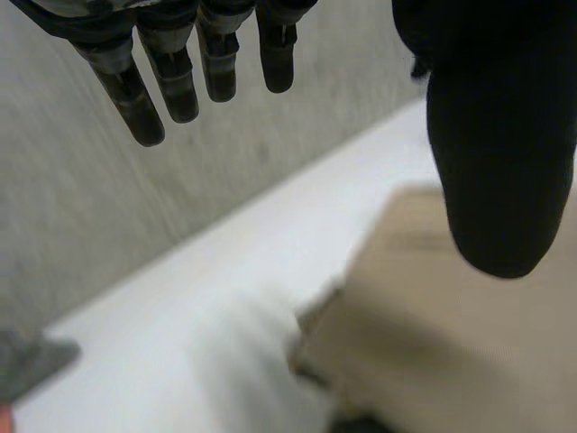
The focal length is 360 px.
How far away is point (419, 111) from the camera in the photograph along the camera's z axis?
0.649 meters

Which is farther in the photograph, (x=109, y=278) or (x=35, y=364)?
(x=109, y=278)

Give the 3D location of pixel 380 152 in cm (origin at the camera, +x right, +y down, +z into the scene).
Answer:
(14.0, -10.3, 54.0)

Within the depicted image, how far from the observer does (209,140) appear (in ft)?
1.994

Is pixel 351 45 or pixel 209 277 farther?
pixel 351 45

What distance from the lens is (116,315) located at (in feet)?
1.368

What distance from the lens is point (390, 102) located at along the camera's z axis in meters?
0.801

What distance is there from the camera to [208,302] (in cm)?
36.2

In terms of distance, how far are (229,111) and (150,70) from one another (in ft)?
0.457

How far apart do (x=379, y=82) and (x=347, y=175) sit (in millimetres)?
371

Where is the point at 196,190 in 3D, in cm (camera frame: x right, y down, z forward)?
(-16.0, -5.0, 61.3)

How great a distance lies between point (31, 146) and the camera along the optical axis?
48.3 centimetres

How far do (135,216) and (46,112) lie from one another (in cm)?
18.9

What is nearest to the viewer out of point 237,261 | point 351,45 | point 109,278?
point 237,261

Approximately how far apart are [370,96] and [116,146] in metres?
0.523

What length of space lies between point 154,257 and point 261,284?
0.259 meters

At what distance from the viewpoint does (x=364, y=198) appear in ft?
1.407

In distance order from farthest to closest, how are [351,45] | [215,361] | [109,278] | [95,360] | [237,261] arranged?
[351,45] > [109,278] > [237,261] > [95,360] > [215,361]

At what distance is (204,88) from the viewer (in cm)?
58.5

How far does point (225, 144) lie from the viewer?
0.624 meters

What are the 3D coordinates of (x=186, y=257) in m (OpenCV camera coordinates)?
(-0.142, 0.052, 0.486)

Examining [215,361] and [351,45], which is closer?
[215,361]

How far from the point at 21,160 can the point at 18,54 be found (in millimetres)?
137
